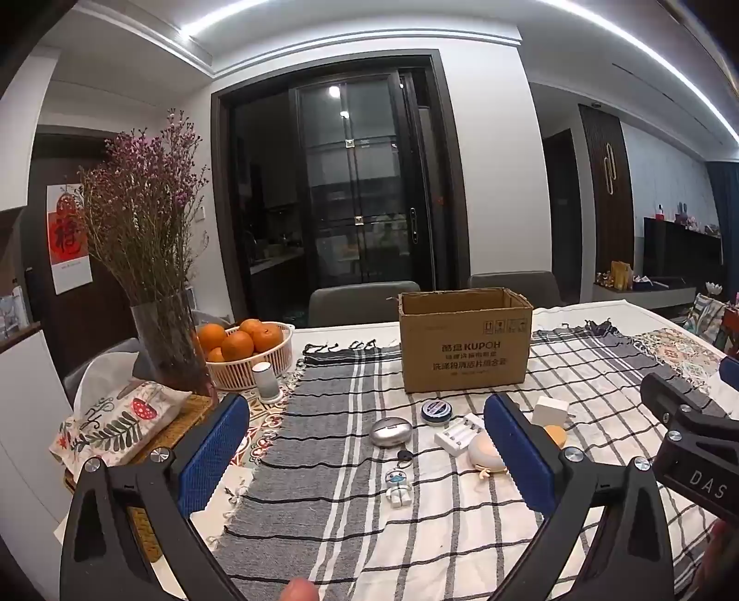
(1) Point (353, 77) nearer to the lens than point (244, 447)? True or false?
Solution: false
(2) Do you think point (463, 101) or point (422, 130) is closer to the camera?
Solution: I'd say point (463, 101).
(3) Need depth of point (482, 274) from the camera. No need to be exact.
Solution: 3 feet from the camera.
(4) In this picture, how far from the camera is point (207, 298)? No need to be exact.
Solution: The depth is 6 feet.
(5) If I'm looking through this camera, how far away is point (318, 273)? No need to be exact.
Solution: Estimated at 6 feet.
